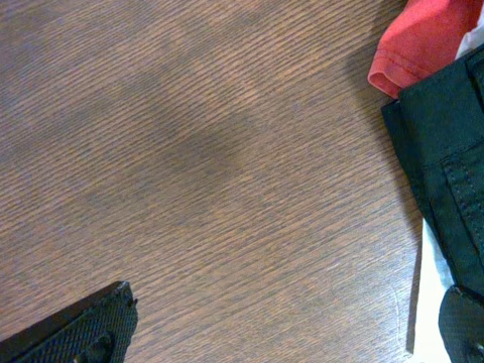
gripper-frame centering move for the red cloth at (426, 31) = 3 inches right and 3 inches up
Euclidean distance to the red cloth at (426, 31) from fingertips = 6 inches
